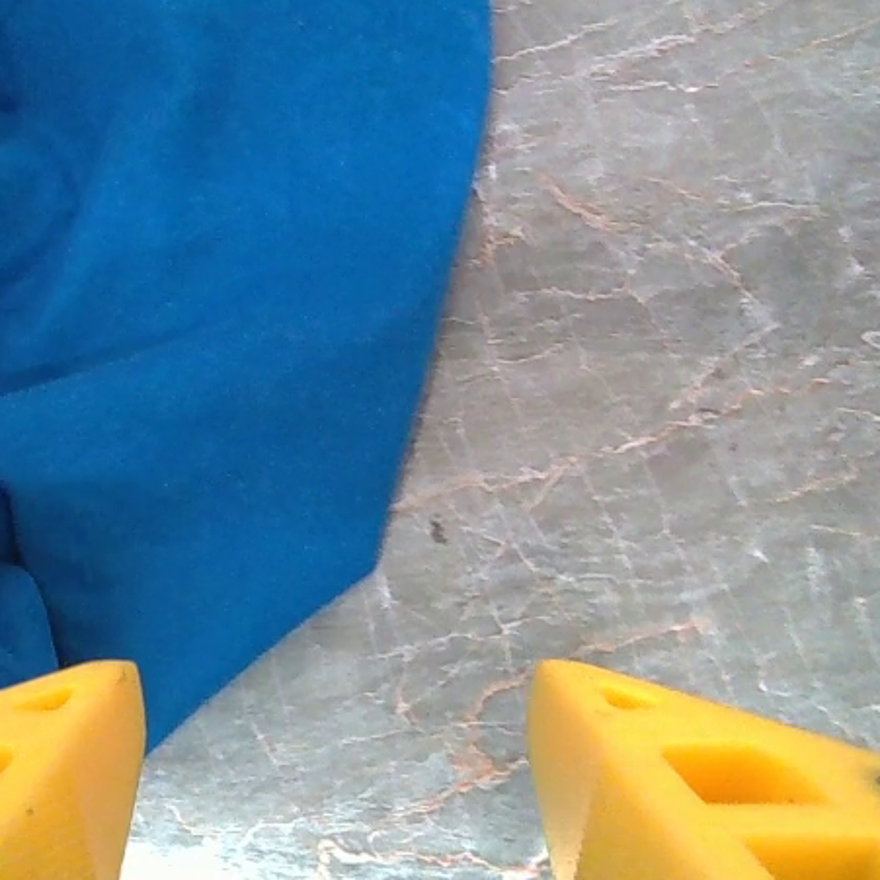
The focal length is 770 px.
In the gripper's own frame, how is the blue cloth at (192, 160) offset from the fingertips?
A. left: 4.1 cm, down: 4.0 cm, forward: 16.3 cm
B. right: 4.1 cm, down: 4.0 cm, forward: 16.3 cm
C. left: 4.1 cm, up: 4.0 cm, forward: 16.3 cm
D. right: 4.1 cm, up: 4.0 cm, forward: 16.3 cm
C. left: 4.1 cm, up: 4.0 cm, forward: 16.3 cm
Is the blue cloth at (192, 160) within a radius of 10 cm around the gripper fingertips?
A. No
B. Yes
A. No
